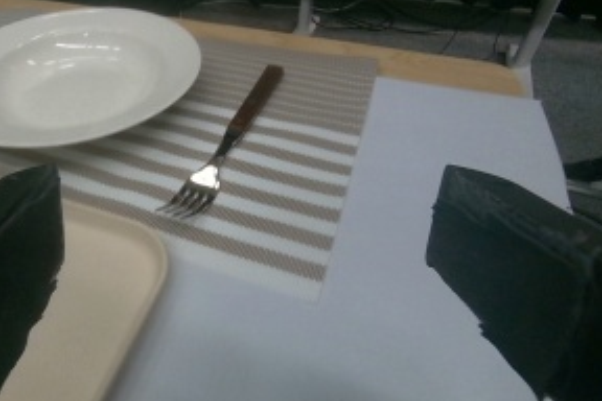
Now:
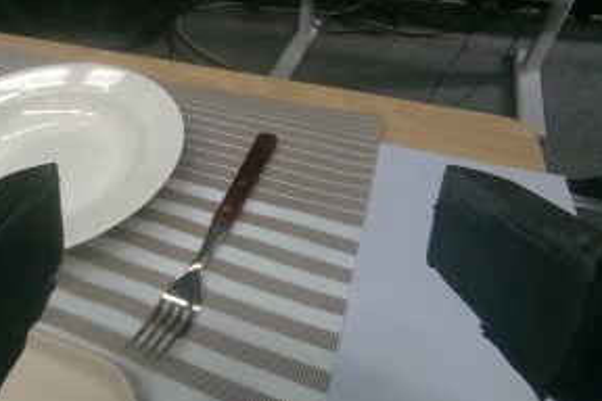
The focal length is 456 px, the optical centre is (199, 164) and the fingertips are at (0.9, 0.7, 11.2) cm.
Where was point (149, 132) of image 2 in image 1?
[169, 62]
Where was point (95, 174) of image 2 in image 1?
[120, 95]
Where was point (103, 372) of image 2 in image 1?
[136, 235]
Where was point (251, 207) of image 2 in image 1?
[261, 122]
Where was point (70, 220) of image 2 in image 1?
[96, 125]
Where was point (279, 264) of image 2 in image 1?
[286, 162]
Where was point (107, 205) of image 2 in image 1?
[131, 114]
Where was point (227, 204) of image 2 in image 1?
[239, 117]
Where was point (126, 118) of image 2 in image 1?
[148, 51]
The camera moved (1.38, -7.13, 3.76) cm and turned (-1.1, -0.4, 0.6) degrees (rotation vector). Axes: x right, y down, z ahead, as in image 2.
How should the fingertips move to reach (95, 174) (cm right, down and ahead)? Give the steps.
Same point in image 1: (120, 95)
Lens distortion: small
Without the rotation = (120, 95) rotated by (1.1, 0.4, -0.6) degrees = (122, 87)
Shift in y = 87 - 174 = -87 px
Pixels from centre = 87 - 164 = -77 px
Depth = (focal length × move down - pixels from centre × move ahead) / shift = (456 × (-7.13) - (-77) × 3.76) / (-87) = (-3251.28 - (-289.52)) / (-87) = -2961.76 / (-87) = 34.0 cm
Right of the camera = (x - centre x) × depth / focal length = (95 - 199) × 34.0 / 456 = -7.8 cm
Down from the camera = (y - centre y) × depth / focal length = (174 - 164) × 34.0 / 456 = 0.7 cm
Offset = (right, down, depth) - fingertips = (-7.8, 0.7, 34.0) - (0.9, 0.7, 11.2) = (-8.7, 0.0, 22.8) cm
If I closed now, would that point be between the fingertips? no
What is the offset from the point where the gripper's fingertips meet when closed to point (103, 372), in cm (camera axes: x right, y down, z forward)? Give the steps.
Same point in image 1: (136, 235)
Lens distortion: small
Without the rotation = (136, 235) rotated by (1.1, 0.4, -0.6) degrees = (140, 227)
Shift in y = 227 - 372 = -145 px
Pixels from centre = 227 - 164 = 63 px
Depth = (focal length × move down - pixels from centre × move ahead) / shift = (456 × (-7.13) - 63 × 3.76) / (-145) = (-3251.28 - 236.88) / (-145) = -3488.16 / (-145) = 24.1 cm
Right of the camera = (x - centre x) × depth / focal length = (103 - 199) × 24.1 / 456 = -5.1 cm
Down from the camera = (y - centre y) × depth / focal length = (372 - 164) × 24.1 / 456 = 11.0 cm
Offset = (right, down, depth) - fingertips = (-5.1, 11.0, 24.1) - (0.9, 0.7, 11.2) = (-6.0, 10.3, 12.9) cm
If I closed now, would that point be between the fingertips? no
